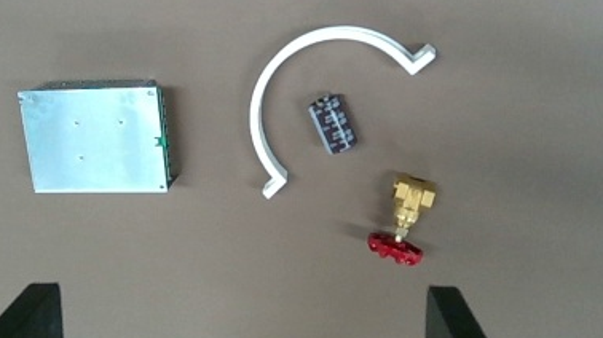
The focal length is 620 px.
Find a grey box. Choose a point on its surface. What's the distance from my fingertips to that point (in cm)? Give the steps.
Where the fingertips would meet: pixel (243, 320), depth ≈ 16.4 cm
Grey box: pixel (94, 134), depth ≈ 55.6 cm
Forward = object depth - fingertip depth = 55.6 - 16.4 = 39.2 cm
Right of the fingertips ≈ -15.8 cm
Down from the fingertips ≈ -1.9 cm
Distance = sqrt(forward^2 + right^2 + down^2) = sqrt(39.2^2 + (-15.8)^2 + (-1.9)^2) = 42.3 cm
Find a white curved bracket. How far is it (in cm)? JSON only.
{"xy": [410, 62], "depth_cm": 52.2}
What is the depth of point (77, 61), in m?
0.578
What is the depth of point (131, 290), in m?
0.630
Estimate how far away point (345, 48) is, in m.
0.549
